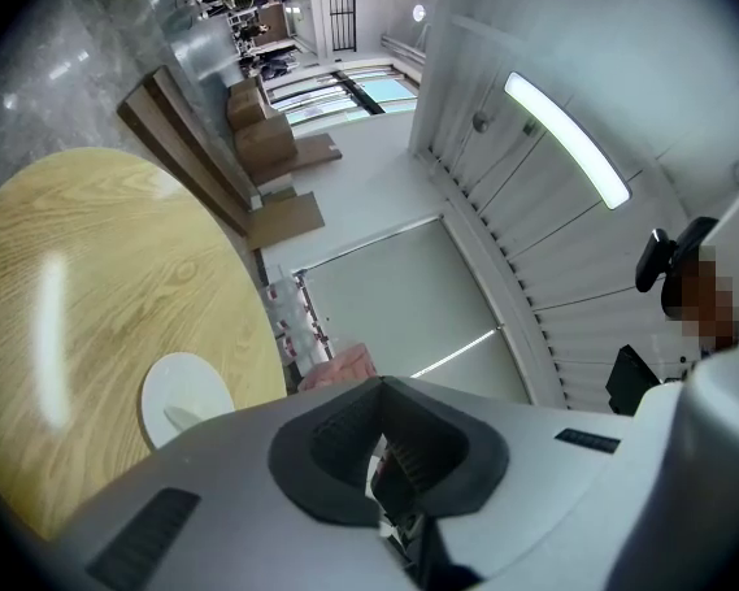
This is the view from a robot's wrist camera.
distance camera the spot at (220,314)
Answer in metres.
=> 0.32 m
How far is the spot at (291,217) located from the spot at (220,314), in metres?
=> 2.22 m
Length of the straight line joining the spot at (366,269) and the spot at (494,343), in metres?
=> 1.83 m
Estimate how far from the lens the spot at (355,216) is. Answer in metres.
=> 2.27 m
